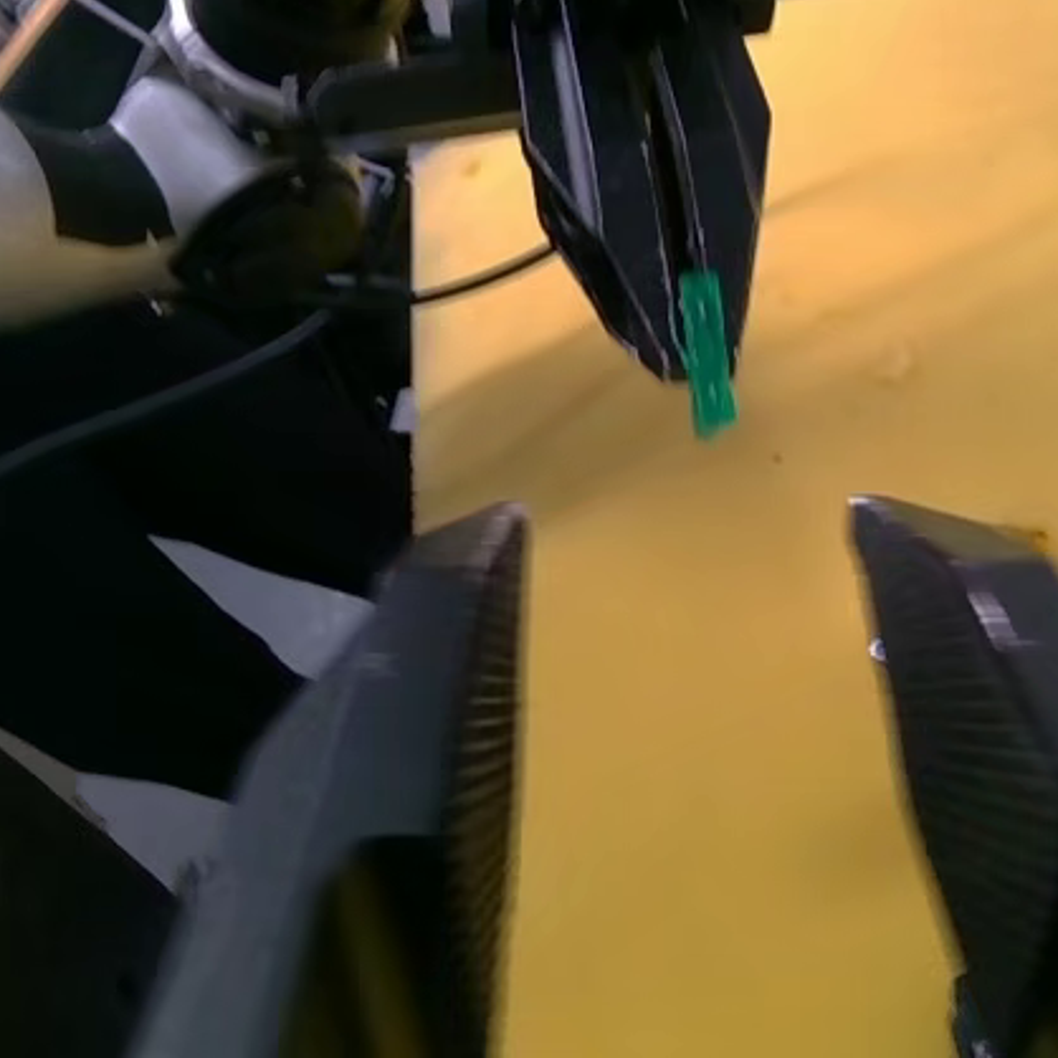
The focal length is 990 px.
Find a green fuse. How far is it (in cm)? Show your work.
Position in the image: (699, 287)
Opposite edges: (695, 271), (716, 431)
Size in pixels = √((716 - 695)² + (431 - 271)²) = 161 px
Physical size ≈ 2.0 cm
Depth = focal length × physical size / size in pixels = 990 × 2.0 / 161 = 12.3 cm
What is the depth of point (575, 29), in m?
0.155
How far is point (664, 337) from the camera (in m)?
0.121
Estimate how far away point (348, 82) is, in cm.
17.2
